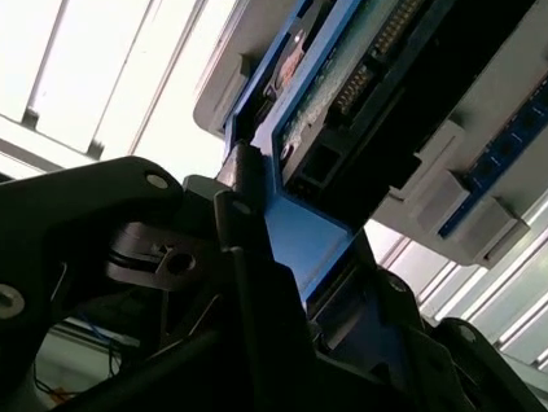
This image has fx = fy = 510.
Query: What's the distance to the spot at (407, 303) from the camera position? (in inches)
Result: 4.6 inches
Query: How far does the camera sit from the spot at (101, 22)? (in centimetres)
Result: 27.0 centimetres
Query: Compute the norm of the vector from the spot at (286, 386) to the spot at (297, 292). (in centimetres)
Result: 2.6 centimetres
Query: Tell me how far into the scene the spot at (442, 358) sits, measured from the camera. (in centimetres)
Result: 9.6 centimetres
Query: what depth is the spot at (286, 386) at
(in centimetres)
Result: 7.0 centimetres
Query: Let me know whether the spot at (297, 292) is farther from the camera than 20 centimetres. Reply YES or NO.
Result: NO
